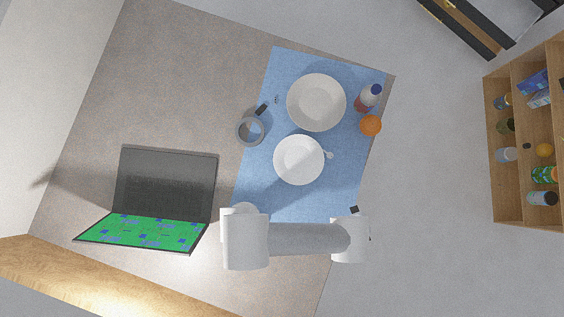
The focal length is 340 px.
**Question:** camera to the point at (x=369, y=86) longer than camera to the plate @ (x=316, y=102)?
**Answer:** no

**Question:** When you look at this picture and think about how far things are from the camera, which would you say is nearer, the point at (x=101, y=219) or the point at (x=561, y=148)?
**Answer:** the point at (x=101, y=219)

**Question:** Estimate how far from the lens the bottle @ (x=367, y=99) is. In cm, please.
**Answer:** 101.6 cm

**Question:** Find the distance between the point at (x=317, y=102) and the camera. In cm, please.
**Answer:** 116.7 cm

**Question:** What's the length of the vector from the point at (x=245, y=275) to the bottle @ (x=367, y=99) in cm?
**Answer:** 68.2 cm

